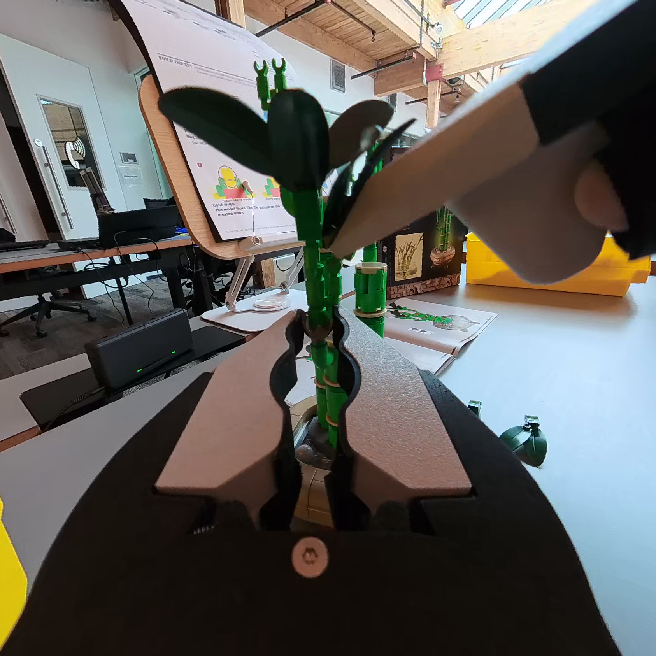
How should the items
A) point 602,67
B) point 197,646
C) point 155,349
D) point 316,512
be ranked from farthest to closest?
point 155,349 → point 316,512 → point 602,67 → point 197,646

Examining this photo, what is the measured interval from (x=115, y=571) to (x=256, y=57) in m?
0.675

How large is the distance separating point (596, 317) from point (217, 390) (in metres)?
0.605

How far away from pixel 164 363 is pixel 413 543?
0.421 m

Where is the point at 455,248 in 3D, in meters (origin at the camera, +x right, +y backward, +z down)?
(0.263, -0.665, -0.162)

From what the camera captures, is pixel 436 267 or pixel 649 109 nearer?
pixel 649 109

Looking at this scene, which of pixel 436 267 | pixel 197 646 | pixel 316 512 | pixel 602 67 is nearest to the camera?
pixel 197 646

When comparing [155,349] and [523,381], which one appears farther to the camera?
[155,349]

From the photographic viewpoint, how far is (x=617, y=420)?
0.274 metres

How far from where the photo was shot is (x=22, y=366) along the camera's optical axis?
201.7 centimetres

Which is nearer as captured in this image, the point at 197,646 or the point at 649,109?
the point at 197,646

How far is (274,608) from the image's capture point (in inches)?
1.69

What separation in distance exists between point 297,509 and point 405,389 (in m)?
0.110

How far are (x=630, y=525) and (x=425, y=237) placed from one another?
0.521m

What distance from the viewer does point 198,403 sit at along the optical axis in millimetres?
83

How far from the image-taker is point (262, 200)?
1.556 feet

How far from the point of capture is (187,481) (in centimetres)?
6.3

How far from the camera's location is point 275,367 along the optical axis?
0.096 m

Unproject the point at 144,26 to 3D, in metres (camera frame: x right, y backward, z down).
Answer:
(-0.224, -0.390, -0.364)

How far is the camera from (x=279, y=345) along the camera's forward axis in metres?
0.106

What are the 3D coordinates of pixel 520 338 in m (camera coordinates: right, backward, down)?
(0.262, -0.436, 0.017)

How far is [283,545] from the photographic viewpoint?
1.97 inches
